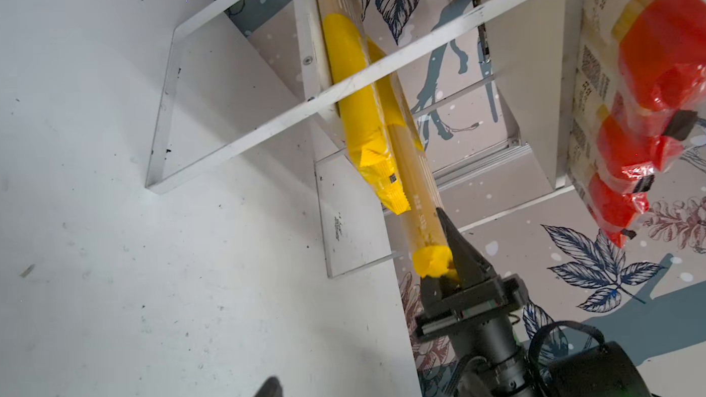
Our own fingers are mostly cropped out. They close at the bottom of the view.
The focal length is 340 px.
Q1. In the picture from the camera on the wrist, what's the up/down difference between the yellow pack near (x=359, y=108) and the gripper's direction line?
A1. up 31mm

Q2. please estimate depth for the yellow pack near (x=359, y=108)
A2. 240mm

